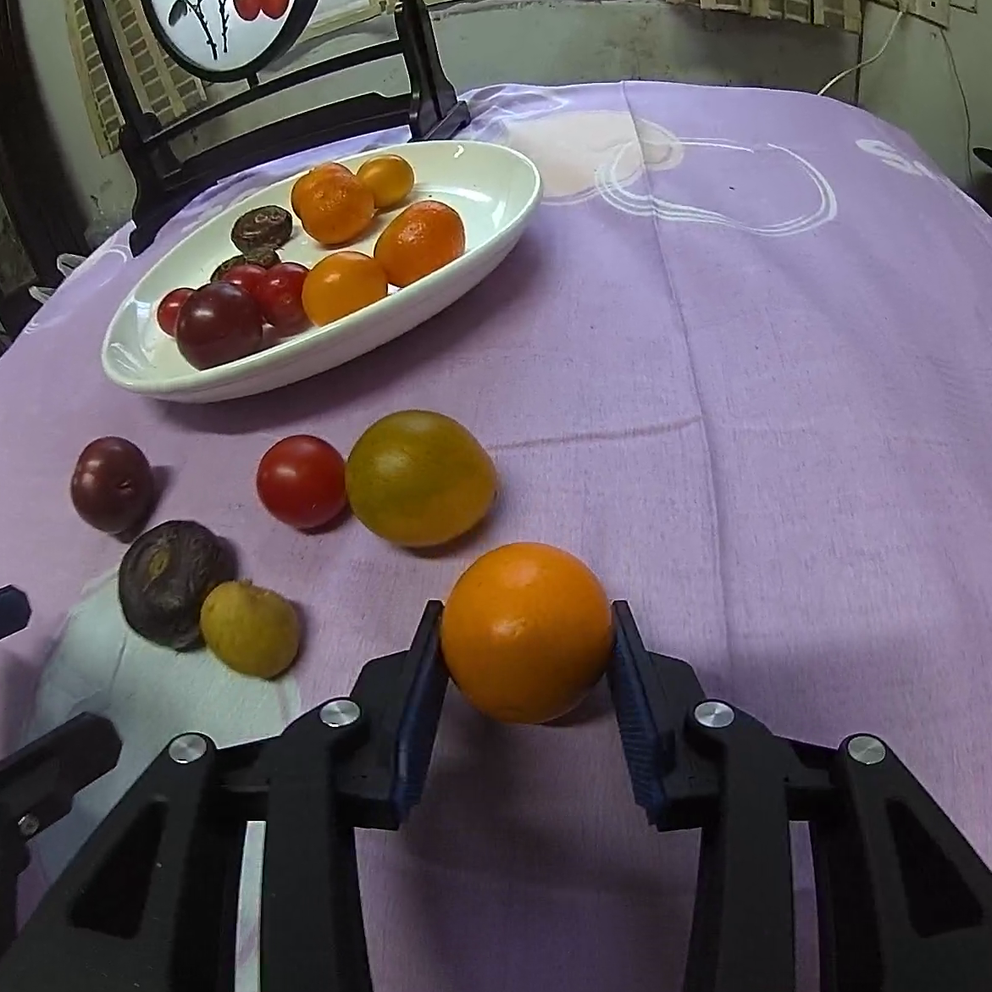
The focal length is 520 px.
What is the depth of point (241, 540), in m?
0.162
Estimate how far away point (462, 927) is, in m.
0.088
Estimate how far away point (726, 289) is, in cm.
20.1
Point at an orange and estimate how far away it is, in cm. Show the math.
Position in the image: (528, 612)
Edges: (464, 694), (589, 569)
Size in the image = √((589 - 464)² + (694 - 569)²) = 177 px
Actual size ≈ 3.6 cm
Distance from the camera = focal length × actual size / size in the image = 520 × 3.6 / 177 = 10.6 cm
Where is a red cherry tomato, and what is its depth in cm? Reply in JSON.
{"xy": [302, 474], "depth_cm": 14.9}
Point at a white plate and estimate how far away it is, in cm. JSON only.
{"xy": [490, 184], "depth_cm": 27.0}
